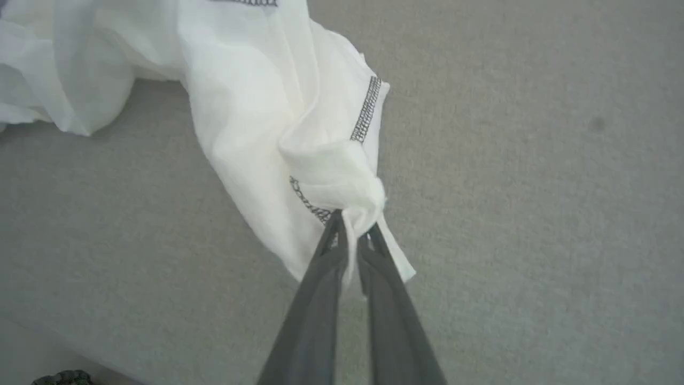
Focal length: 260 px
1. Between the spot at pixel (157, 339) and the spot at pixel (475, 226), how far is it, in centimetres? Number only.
21.0
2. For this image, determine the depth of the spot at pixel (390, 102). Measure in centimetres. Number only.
19.7
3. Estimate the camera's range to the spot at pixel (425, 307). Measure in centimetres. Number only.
15.6
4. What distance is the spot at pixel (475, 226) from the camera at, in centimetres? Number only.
16.8
